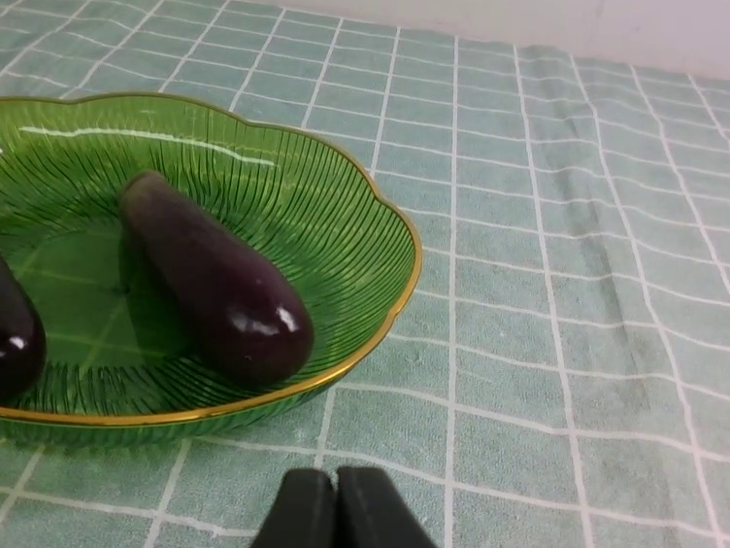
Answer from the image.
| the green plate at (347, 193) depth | 42.7 centimeters |
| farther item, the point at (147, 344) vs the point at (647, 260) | the point at (647, 260) |
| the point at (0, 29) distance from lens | 64.3 centimeters |
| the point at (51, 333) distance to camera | 35.6 centimeters |
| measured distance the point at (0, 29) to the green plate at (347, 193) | 36.7 centimeters |
